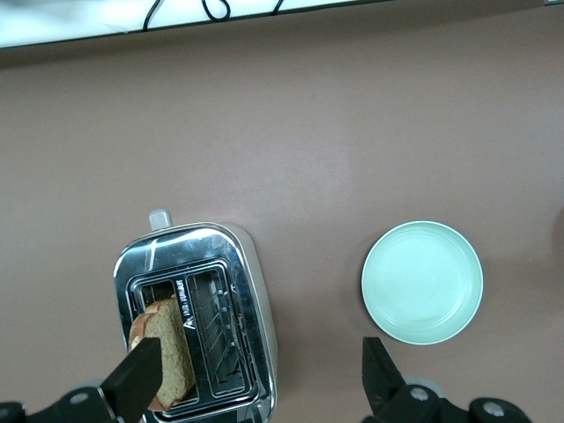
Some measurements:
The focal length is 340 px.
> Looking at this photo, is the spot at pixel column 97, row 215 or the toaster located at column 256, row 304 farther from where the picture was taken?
The spot at pixel column 97, row 215
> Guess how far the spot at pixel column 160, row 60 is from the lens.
572 mm
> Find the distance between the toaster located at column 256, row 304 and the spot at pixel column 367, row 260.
229 mm
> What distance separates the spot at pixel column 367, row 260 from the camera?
545 mm
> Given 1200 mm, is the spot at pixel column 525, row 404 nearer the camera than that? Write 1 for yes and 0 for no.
1
